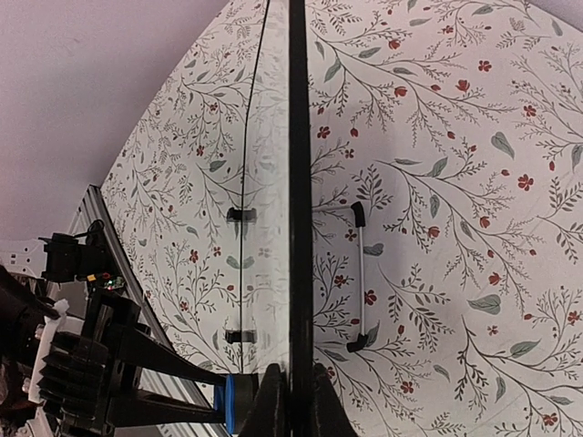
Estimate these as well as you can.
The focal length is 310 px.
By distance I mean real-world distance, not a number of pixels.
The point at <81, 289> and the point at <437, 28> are 83.8 cm apart.
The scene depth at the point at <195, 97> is 49.9 cm.
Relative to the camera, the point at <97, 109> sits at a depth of 56.0 cm.
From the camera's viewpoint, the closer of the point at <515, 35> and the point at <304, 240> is the point at <304, 240>.
